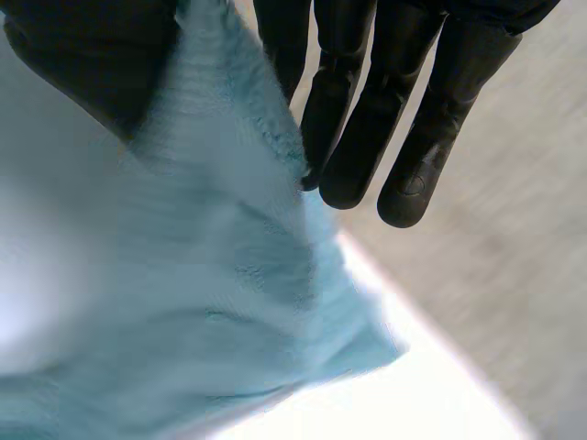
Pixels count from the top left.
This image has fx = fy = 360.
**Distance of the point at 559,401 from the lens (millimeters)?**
It's about 526 mm away.

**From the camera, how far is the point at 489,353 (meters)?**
It's 0.557 m away.

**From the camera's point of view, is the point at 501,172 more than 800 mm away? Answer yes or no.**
no

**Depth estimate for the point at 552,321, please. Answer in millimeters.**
I'd estimate 520 mm.

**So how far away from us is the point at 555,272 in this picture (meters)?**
Close to 0.512 m.

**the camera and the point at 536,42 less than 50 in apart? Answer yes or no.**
yes

